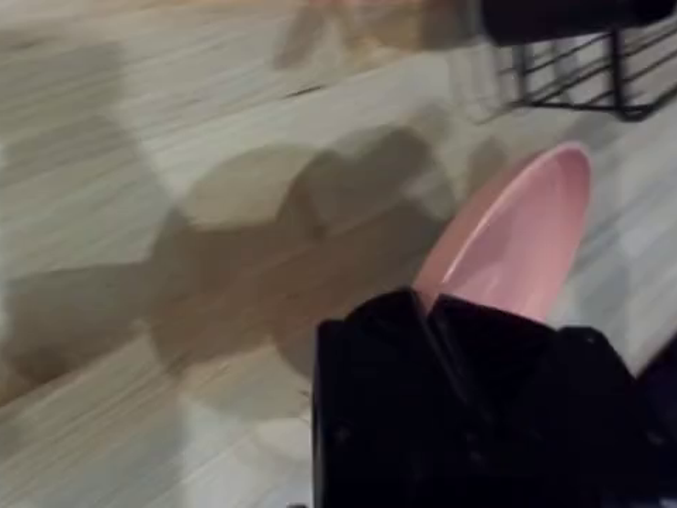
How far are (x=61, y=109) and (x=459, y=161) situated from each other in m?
0.277

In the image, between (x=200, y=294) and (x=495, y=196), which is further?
(x=200, y=294)

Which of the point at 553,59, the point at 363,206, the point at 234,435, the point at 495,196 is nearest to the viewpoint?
the point at 495,196

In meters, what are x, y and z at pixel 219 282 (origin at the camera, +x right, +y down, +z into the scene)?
(-0.067, 0.016, 0.285)

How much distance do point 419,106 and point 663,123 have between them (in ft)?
1.296

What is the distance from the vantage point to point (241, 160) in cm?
28.3

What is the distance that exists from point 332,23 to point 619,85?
18.5cm

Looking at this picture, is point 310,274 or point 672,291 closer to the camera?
point 310,274

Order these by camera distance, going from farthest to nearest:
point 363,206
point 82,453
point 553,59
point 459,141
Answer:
point 553,59
point 459,141
point 363,206
point 82,453

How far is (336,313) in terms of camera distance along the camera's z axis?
1.127 ft

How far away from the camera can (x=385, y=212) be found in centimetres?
35.7

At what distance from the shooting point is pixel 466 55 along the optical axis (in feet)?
1.258

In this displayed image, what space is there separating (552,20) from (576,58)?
0.642ft

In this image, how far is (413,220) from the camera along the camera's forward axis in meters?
0.377

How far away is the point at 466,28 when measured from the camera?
0.379 metres

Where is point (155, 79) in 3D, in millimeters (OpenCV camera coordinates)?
(-90, -86, 248)

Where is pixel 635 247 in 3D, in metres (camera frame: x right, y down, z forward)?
(0.339, -0.007, 0.612)

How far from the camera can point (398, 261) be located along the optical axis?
0.373 meters

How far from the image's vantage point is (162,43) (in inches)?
9.74

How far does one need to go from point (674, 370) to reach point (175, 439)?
1655 millimetres

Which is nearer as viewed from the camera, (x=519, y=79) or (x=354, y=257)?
(x=354, y=257)

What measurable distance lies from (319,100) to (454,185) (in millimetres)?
140

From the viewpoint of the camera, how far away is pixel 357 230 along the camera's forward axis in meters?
0.344
